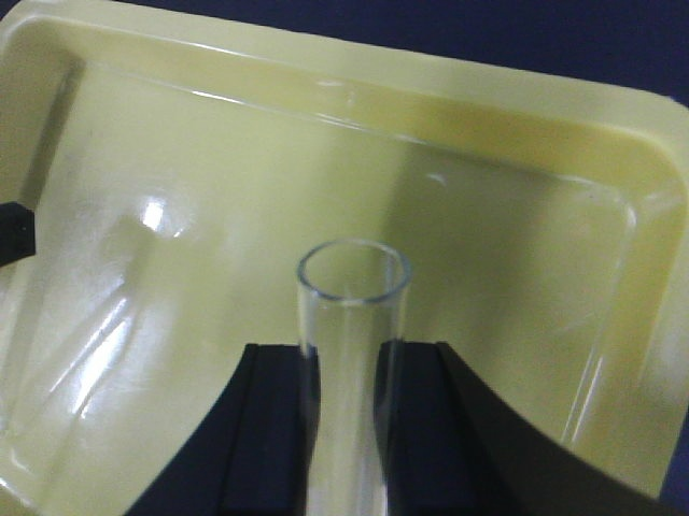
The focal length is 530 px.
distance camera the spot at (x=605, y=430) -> around 16.3 cm
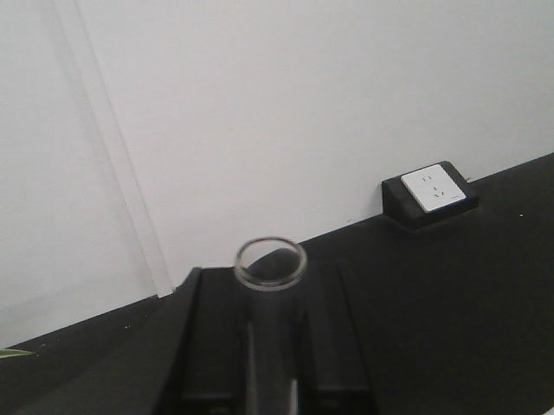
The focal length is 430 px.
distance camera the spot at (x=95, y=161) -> around 62.2 cm
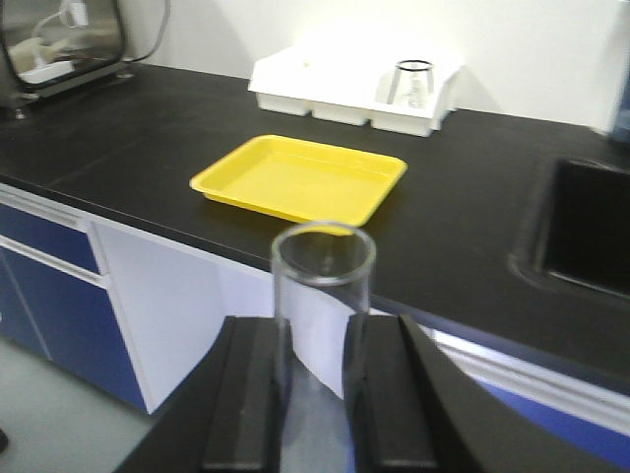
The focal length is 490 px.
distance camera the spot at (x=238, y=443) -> around 7.8 cm
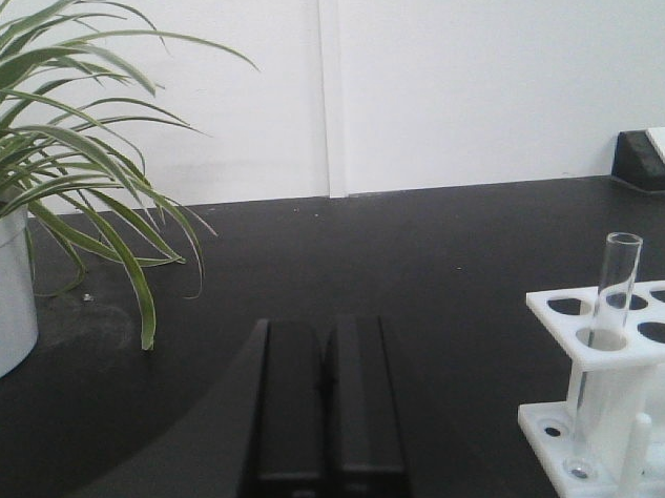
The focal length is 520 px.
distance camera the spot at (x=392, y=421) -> around 8.1 cm
